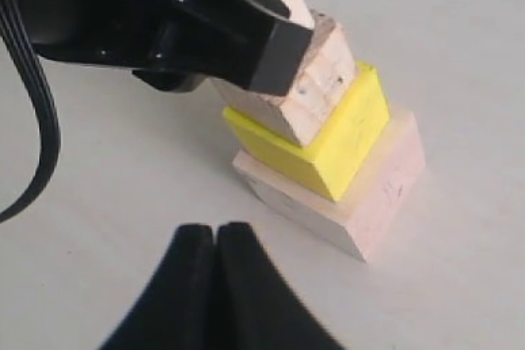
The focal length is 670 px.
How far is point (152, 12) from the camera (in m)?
0.233
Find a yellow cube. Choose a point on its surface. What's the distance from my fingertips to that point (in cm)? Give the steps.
Where the fingertips would meet: at (214, 276), depth ≈ 12.0 cm
Yellow cube: at (324, 167), depth ≈ 34.5 cm
Forward = object depth - fingertip depth = 34.5 - 12.0 = 22.5 cm
Right of the fingertips ≈ 6.0 cm
Down from the fingertips ≈ 0.7 cm
Straight-line distance = √(forward² + right² + down²) = √(22.5² + 6.0² + 0.7²) = 23.3 cm
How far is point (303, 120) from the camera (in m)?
0.318
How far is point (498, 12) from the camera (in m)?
0.490
